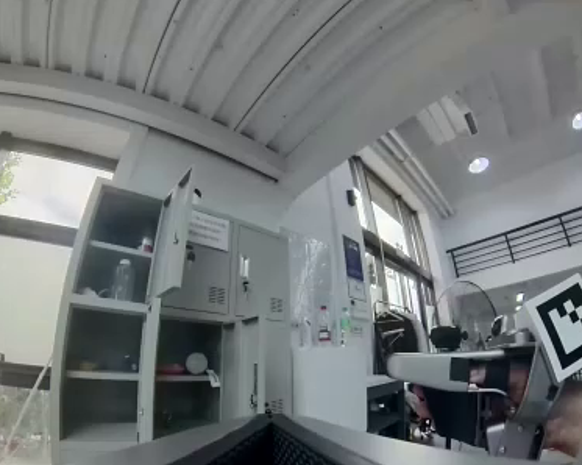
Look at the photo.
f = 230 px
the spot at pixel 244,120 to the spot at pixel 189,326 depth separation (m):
0.8
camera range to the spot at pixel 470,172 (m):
5.3
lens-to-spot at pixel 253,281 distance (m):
1.0
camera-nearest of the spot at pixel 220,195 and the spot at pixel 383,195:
spot at pixel 220,195
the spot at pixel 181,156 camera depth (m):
1.6
